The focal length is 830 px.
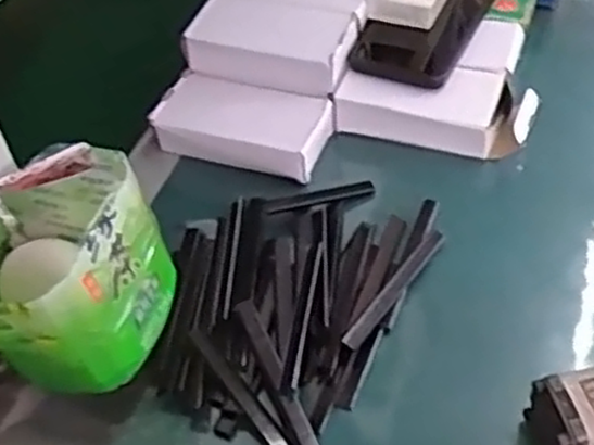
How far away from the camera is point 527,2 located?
2.311ft

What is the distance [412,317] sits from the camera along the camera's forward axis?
0.530 m

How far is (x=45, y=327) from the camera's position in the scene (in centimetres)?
42.4

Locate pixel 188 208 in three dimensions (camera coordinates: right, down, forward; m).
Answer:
(-0.080, -0.010, 0.616)

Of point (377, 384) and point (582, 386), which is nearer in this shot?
point (582, 386)

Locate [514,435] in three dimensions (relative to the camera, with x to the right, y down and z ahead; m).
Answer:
(0.122, 0.120, 0.469)

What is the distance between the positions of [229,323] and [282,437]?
78 millimetres

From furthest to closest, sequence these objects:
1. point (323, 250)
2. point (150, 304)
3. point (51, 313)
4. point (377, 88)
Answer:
point (377, 88)
point (323, 250)
point (150, 304)
point (51, 313)

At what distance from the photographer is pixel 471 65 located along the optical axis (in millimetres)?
646

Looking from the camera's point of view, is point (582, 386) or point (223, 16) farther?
point (223, 16)

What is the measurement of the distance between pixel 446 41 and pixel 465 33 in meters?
0.022

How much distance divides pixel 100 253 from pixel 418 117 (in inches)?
11.65

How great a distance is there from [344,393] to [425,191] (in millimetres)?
177

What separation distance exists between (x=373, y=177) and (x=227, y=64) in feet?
0.486

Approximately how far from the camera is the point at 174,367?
1.671ft

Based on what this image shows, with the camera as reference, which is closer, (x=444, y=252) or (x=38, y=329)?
(x=38, y=329)

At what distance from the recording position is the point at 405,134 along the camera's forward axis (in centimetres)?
64.0

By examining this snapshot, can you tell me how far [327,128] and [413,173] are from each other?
0.256ft

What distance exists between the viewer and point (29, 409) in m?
0.532

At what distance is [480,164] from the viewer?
62.1cm

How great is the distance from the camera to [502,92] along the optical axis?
0.631m

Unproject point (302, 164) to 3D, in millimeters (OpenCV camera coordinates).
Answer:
(4, -43, 612)

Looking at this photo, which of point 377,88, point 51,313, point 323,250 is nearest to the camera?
point 51,313
